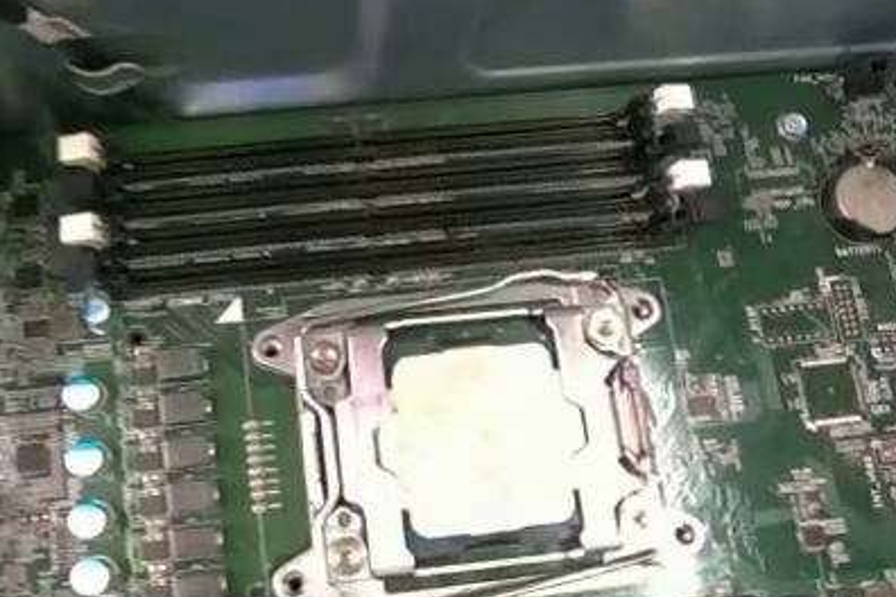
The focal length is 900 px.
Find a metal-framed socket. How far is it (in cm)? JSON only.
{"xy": [329, 442], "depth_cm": 21.3}
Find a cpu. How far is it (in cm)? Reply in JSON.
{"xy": [487, 442], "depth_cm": 21.2}
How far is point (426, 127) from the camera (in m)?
0.235
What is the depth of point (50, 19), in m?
0.191
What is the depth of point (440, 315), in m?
0.221
